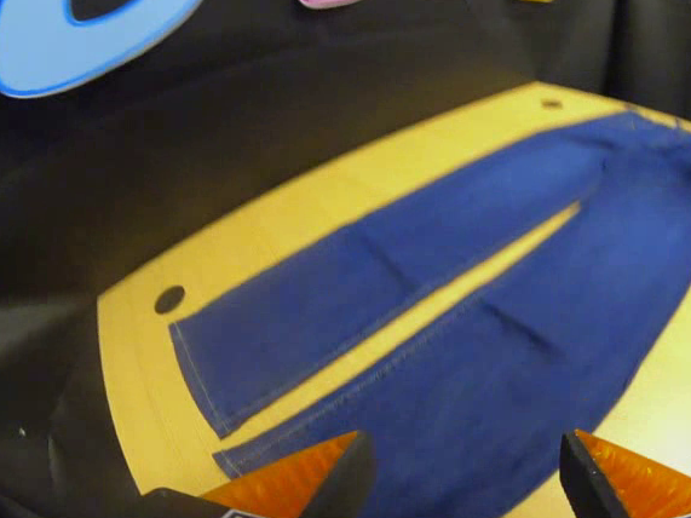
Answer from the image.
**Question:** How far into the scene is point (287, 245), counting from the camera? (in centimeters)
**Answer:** 47.8

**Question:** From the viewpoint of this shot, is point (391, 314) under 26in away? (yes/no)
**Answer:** yes

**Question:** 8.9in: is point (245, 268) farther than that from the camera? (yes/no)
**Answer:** yes

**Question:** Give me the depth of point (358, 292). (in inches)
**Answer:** 15.5

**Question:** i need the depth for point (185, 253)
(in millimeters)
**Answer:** 525

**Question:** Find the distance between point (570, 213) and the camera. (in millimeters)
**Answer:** 413

